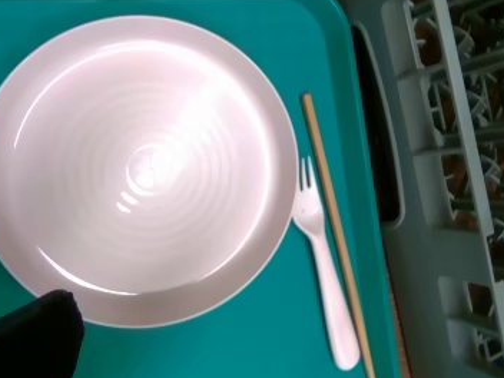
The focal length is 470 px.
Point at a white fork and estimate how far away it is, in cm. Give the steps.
Pixel: (307, 208)
Edge pixels: (299, 177), (348, 370)
Apparent size = sqrt((348 - 299)^2 + (370 - 177)^2) = 199 px
Actual size: about 14.5 cm
Depth = focal length * actual size / apparent size = 470 * 14.5 / 199 = 34.2 cm
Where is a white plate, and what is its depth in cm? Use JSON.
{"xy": [138, 158], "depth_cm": 29.0}
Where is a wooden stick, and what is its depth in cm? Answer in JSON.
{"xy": [307, 98], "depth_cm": 33.8}
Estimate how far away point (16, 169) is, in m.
0.260
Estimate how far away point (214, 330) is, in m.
0.307
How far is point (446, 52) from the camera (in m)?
0.271
